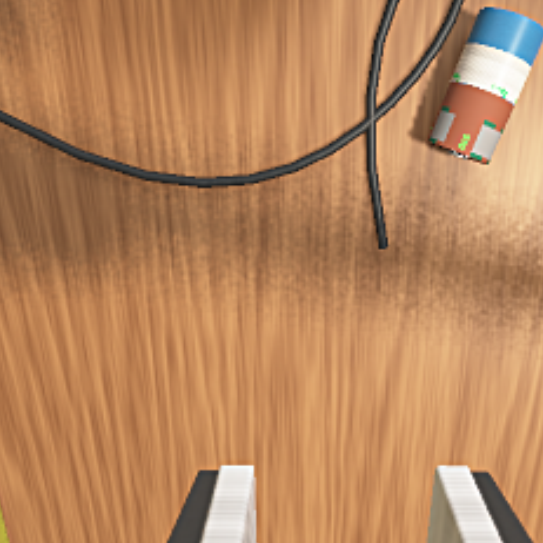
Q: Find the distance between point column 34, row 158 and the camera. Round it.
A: 34 centimetres
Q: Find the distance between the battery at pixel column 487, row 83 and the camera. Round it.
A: 27 centimetres
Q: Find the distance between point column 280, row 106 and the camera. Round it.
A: 32 centimetres
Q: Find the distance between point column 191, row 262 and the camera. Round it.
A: 34 centimetres
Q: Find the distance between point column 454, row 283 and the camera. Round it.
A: 33 centimetres
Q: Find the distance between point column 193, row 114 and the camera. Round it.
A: 32 centimetres
